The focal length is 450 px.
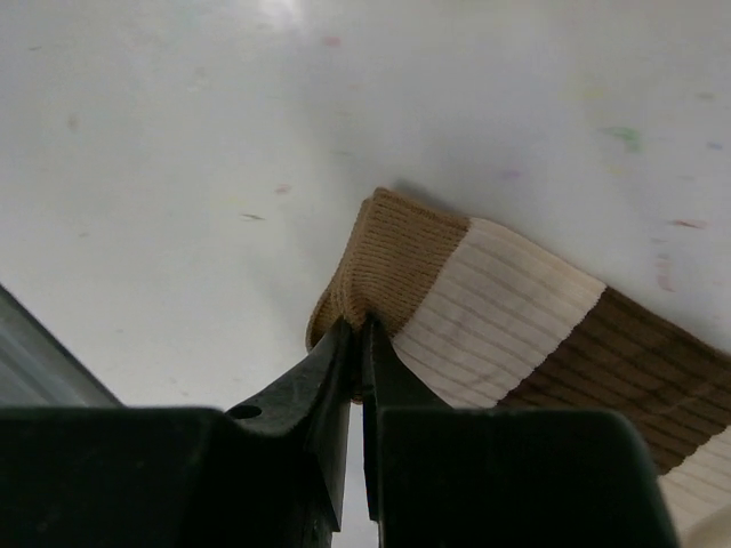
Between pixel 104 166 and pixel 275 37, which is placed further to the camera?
pixel 104 166

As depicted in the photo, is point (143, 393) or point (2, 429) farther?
point (143, 393)

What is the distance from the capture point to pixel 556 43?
104 millimetres

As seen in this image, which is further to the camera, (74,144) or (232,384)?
(232,384)

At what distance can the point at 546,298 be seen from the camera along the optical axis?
0.137 metres

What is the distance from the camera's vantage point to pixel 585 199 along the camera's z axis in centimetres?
12.3

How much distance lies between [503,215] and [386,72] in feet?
0.165

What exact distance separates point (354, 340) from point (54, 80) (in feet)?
0.365

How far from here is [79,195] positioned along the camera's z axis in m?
0.143

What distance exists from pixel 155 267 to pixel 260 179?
0.176ft

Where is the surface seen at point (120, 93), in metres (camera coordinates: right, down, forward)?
(-0.071, -0.050, 0.124)

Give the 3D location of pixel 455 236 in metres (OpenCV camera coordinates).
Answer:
(0.023, -0.010, 0.130)

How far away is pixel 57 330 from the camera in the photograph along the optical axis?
0.579 feet

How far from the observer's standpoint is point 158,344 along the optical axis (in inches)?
6.81

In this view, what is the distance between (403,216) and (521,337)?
5.7 cm

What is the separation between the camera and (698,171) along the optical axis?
115 millimetres

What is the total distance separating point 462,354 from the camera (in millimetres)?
152

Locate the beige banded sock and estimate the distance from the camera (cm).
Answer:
(520, 331), 14.5 cm
